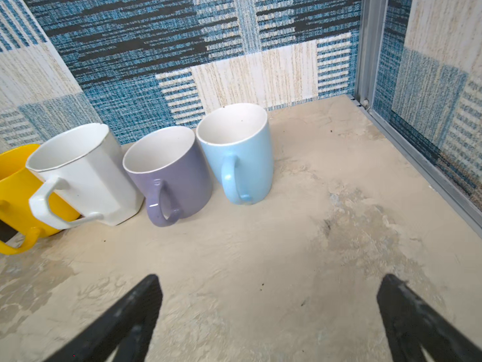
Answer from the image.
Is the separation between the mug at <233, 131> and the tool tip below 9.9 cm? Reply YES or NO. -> NO.
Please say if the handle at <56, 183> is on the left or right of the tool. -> left
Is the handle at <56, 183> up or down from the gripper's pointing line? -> down
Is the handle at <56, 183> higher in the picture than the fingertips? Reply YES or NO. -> YES.
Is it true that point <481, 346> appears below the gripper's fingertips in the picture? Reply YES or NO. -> YES.
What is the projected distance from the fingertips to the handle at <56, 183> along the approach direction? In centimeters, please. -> 13.3
